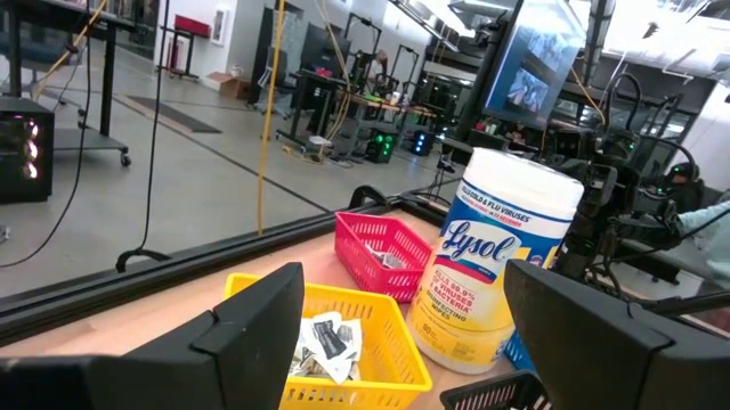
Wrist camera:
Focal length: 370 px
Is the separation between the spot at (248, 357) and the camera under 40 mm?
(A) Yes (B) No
(B) No
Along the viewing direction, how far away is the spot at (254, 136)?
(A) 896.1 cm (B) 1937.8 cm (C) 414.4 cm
(C) 414.4 cm
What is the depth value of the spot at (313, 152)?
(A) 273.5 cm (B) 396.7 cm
(B) 396.7 cm
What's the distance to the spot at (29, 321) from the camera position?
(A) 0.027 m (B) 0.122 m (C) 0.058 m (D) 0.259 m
(D) 0.259 m
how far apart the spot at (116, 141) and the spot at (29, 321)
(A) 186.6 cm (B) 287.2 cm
(B) 287.2 cm
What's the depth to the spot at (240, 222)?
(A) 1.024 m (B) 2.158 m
(B) 2.158 m
